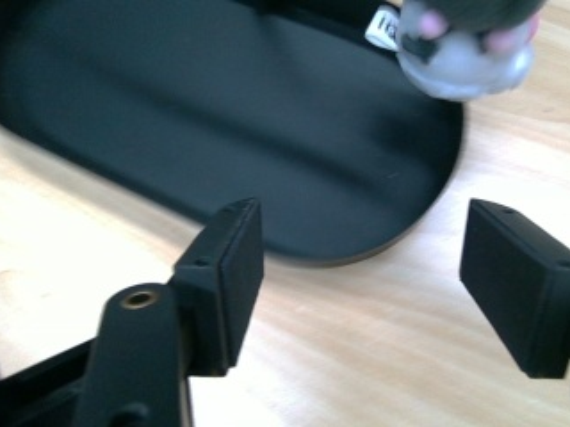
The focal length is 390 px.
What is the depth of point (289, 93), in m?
0.23
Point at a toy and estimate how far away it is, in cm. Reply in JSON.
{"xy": [465, 47], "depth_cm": 15.3}
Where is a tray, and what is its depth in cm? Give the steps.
Position in the image: (221, 107)
Opposite edges: (13, 132), (462, 132)
Apparent size = 462 - 13 = 449 px
Actual size ≈ 26.6 cm
Distance = focal length * actual size / apparent size = 390 * 26.6 / 449 = 23.1 cm
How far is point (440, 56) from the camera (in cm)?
15.8
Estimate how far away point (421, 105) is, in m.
0.22
